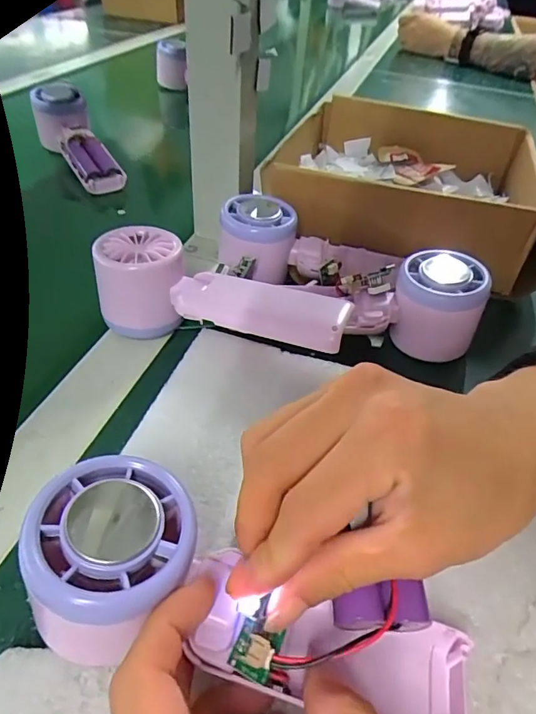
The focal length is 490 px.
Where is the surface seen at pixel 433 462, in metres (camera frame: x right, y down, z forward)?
(0.050, 0.032, 0.147)

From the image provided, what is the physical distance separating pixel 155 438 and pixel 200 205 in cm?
23.4

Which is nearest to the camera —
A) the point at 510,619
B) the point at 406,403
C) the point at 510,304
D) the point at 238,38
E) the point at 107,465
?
the point at 406,403

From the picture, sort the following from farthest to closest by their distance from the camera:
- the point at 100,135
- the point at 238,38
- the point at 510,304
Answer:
the point at 100,135
the point at 510,304
the point at 238,38

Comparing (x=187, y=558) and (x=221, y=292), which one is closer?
(x=187, y=558)

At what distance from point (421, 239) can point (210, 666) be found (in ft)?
1.039

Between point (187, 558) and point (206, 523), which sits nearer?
point (187, 558)

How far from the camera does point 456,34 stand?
101.8 cm

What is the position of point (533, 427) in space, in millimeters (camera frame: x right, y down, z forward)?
(99, 26, 181)

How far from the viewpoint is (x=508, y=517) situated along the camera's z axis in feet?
0.541

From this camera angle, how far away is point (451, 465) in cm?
14.9

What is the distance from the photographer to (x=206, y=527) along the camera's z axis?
224 mm

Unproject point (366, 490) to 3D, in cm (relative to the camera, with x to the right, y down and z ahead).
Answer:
(3.0, 4.0, 14.7)

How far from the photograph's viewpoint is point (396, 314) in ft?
1.041

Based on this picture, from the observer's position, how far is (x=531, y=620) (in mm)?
200

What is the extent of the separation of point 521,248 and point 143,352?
0.278 m

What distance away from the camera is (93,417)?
0.278 meters

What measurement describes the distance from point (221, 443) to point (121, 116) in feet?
4.493

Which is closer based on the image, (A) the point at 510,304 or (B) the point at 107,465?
(B) the point at 107,465

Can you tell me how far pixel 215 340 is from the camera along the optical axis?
1.011ft

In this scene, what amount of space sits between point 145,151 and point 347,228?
52.21 inches

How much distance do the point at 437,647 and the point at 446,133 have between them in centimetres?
47.7

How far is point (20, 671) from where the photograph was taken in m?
0.177
